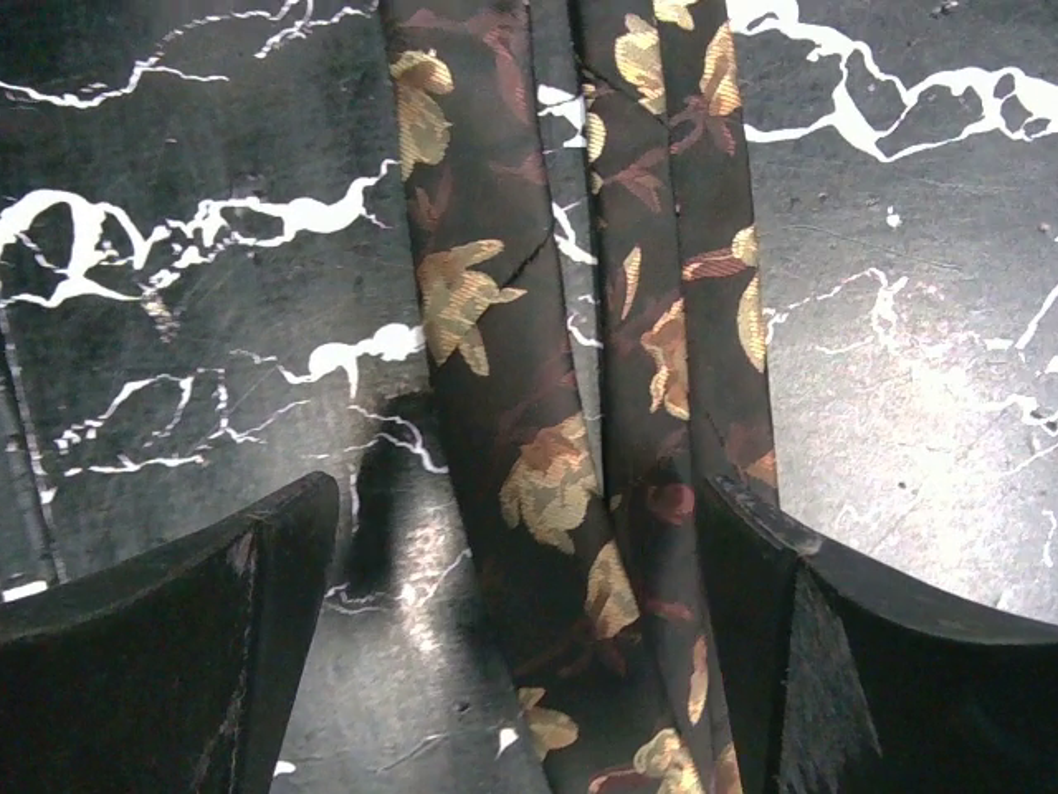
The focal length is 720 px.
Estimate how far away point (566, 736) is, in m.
0.164
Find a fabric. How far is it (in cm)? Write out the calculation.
Pixel: (581, 533)
Edges: (441, 411), (764, 371)
Size in the image = sqrt((764 - 441)^2 + (411 - 371)^2) = 325 px
True size: about 7.5 cm
Distance = focal length * true size / size in the image = 720 * 7.5 / 325 = 16.6 cm
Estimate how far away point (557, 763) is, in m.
0.165
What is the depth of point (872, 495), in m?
0.167
